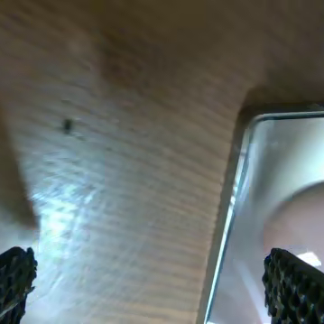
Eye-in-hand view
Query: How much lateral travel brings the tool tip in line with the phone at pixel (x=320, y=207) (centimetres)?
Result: right by 7.1 cm
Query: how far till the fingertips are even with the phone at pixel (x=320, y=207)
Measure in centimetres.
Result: 3.0 cm
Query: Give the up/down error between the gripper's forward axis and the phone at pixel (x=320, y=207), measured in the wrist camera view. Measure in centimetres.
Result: up by 0.2 cm
